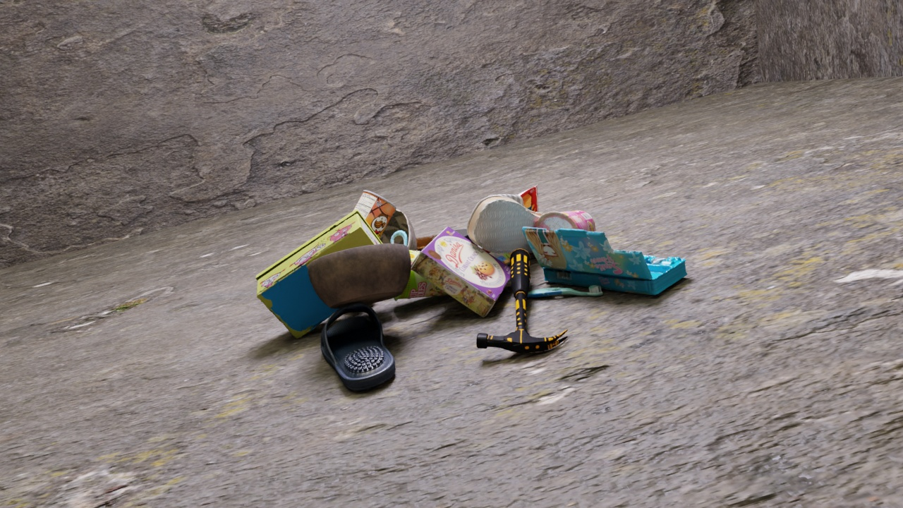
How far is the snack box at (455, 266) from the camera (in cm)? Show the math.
Edge pixels: (422, 248), (498, 298)
Actual size parallel to the image plane ≈ 15.4 cm
Size in the image = √((498 − 422)² + (298 − 248)²) = 91 px
Focal length ≈ 650 px
Depth = focal length × actual size ÷ size in the image = 650 × 15.4 ÷ 91 = 110.0 cm
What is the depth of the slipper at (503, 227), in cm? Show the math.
Edge pixels: (467, 224), (534, 224)
Actual size parallel to the image plane ≈ 12.6 cm
Size in the image = 534 − 467 = 67 px
Depth = focal length × actual size ÷ size in the image = 650 × 12.6 ÷ 67 = 122.2 cm
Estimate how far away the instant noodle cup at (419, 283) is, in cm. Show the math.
Edge pixels: (418, 250), (418, 298)
Actual size parallel to the image plane ≈ 8.6 cm
Size in the image = 298 − 250 = 48 px
Depth = focal length × actual size ÷ size in the image = 650 × 8.6 ÷ 48 = 116.5 cm
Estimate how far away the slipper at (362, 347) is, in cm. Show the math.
Edge pixels: (340, 308), (370, 390)
Actual size parallel to the image plane ≈ 13.2 cm
Size in the image = √((370 − 340)² + (390 − 308)²) = 87 px
Depth = focal length × actual size ÷ size in the image = 650 × 13.2 ÷ 87 = 98.6 cm
